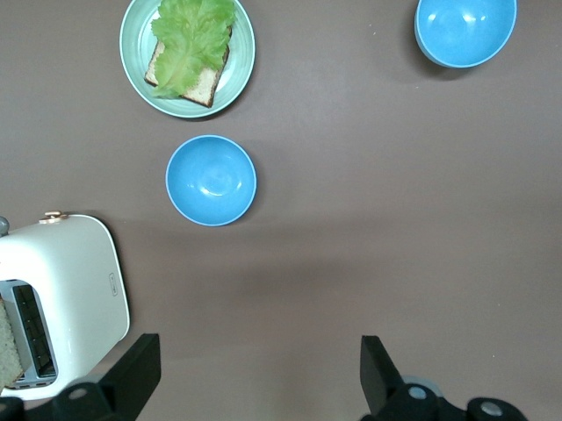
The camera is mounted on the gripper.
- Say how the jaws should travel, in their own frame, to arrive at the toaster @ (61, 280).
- left 27.4 cm, down 4.6 cm, forward 26.4 cm
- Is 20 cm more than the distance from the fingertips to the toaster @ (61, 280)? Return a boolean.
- false
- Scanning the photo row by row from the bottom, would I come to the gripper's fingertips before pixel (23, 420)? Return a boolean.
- false
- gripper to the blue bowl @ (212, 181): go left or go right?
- left
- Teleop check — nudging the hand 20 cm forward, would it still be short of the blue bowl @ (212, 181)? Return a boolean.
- true
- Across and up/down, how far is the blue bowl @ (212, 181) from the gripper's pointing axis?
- left 10.6 cm, up 8.0 cm
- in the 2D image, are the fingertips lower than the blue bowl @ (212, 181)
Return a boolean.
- true
